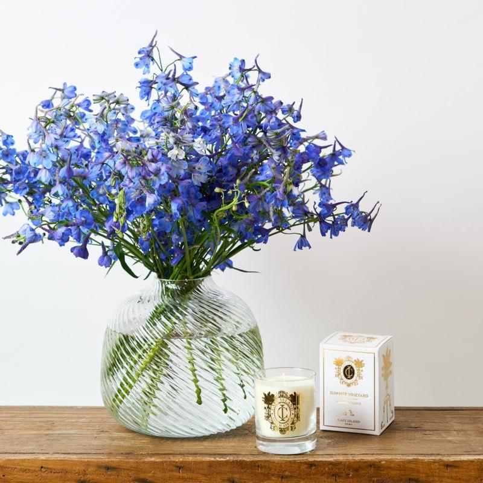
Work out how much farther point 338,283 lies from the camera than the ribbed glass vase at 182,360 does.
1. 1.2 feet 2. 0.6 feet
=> 1
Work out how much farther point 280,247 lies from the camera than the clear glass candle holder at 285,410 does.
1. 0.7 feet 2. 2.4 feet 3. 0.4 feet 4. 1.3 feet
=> 4
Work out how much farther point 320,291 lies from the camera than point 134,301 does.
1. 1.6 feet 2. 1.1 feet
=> 2
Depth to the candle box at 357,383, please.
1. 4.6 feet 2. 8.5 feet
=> 1
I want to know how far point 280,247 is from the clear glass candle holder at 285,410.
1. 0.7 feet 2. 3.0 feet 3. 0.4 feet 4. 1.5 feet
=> 4
